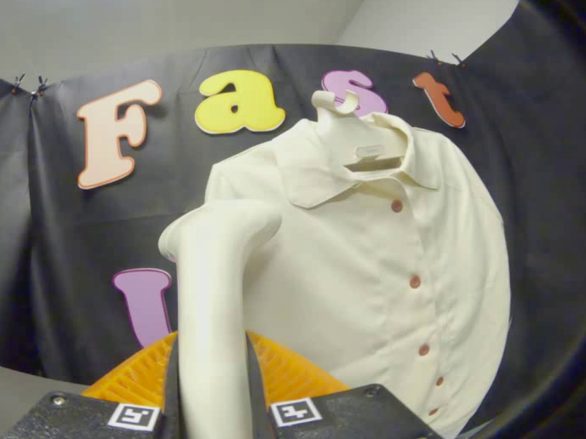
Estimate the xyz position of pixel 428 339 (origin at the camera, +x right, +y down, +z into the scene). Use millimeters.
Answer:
(169, 153, 268)

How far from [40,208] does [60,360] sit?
0.452 metres

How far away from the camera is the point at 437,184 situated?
0.342 m

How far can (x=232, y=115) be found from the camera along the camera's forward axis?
2.172ft

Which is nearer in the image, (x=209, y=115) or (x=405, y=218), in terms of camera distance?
(x=405, y=218)

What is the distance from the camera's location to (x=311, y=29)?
1.971 meters

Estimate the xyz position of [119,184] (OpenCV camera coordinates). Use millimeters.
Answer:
(-407, -99, 567)

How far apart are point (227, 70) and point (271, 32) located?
68.09 inches

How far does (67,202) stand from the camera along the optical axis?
0.530 metres

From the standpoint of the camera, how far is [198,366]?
3.71 inches

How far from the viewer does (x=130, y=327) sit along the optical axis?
1.701 feet

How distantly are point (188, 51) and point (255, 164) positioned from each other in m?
0.765

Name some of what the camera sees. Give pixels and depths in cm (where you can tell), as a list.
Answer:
- cream button-front shirt (388, 274): 28.6 cm
- orange ribbed basket (286, 376): 9.5 cm
- garment steamer (215, 325): 11.0 cm
- pale hanger (346, 112)

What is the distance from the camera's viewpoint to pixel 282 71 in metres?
0.762

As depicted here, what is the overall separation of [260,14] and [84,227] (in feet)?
7.292

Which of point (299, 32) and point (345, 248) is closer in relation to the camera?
point (345, 248)

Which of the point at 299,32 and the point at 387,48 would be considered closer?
the point at 387,48

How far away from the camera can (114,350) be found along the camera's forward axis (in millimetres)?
497
